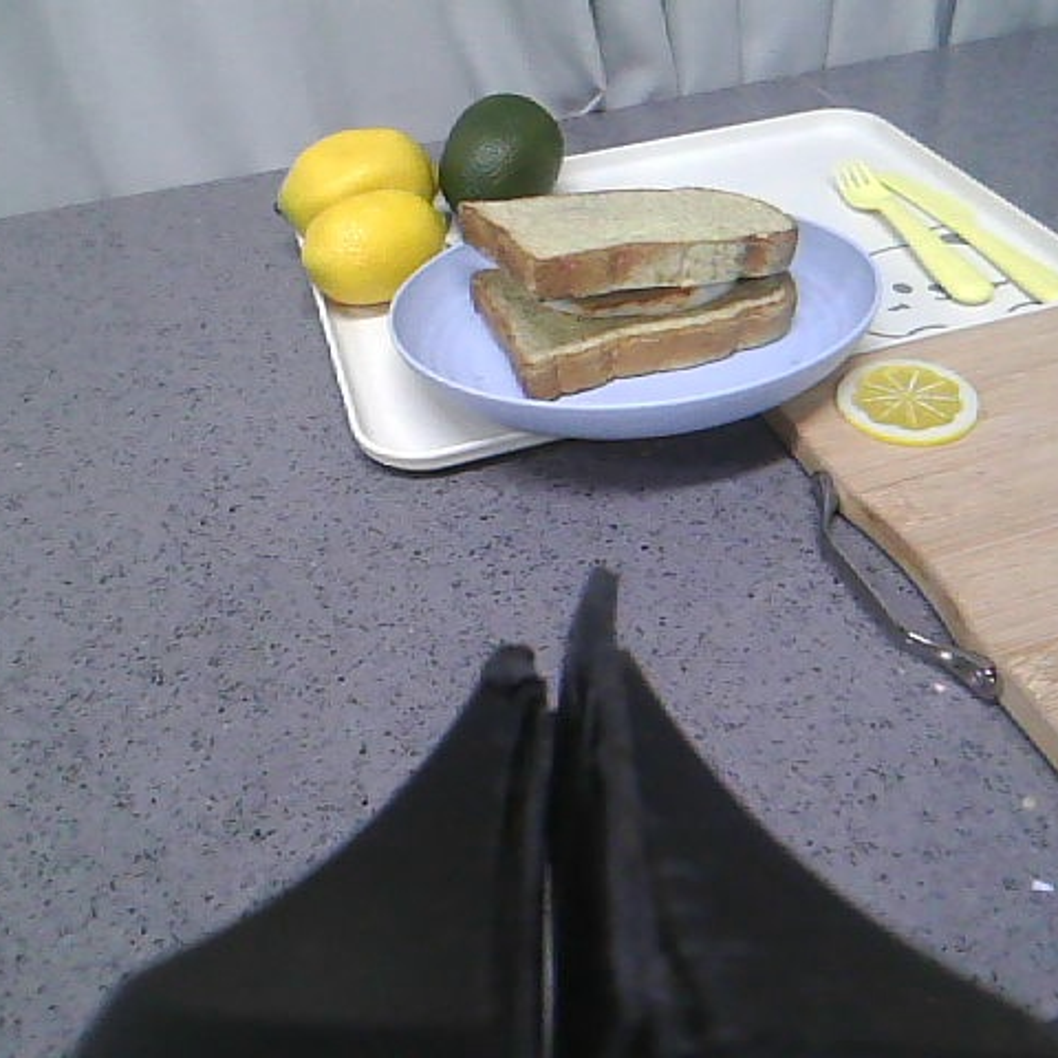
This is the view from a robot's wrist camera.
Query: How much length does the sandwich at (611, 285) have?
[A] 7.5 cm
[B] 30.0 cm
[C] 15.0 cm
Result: [C] 15.0 cm
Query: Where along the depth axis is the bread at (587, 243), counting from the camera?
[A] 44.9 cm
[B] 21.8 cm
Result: [A] 44.9 cm
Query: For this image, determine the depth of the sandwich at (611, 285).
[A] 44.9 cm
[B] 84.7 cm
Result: [A] 44.9 cm
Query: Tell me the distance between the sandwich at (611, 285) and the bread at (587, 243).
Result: 2.0 cm
